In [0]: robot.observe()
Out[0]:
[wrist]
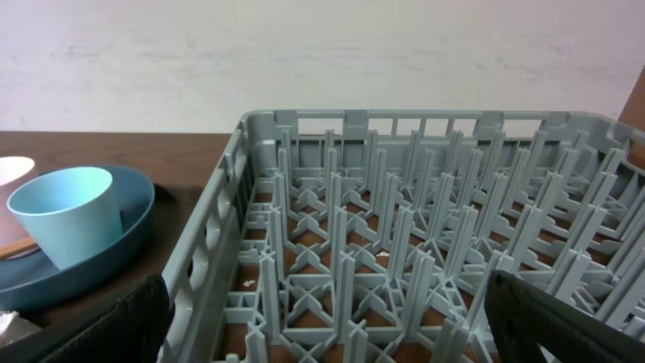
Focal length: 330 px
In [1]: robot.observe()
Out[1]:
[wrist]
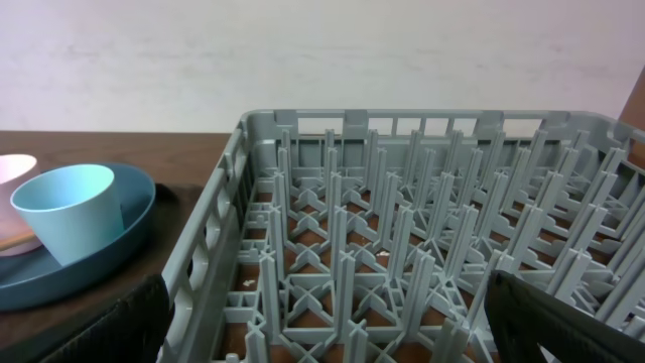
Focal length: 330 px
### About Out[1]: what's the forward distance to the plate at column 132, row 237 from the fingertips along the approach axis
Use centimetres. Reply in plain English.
Estimated 18 cm.

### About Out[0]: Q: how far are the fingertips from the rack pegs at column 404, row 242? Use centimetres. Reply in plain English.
Close to 20 cm.

